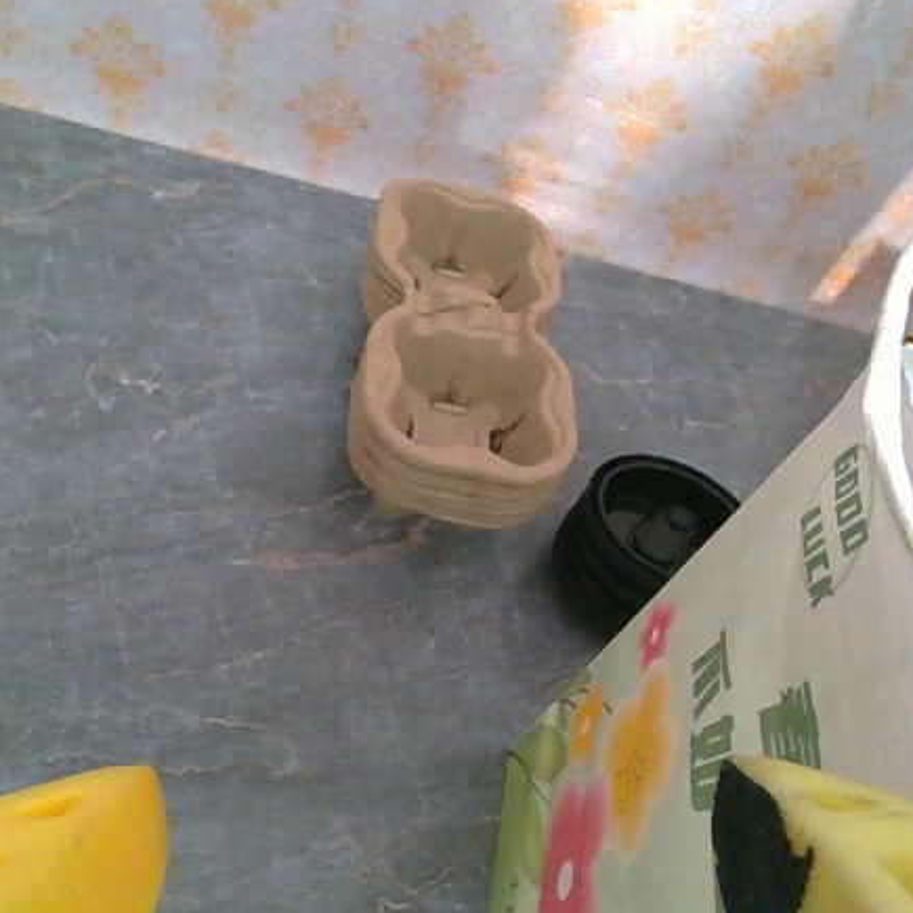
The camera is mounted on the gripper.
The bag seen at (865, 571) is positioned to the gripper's right.
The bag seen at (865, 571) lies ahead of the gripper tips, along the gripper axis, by 0.07 m.
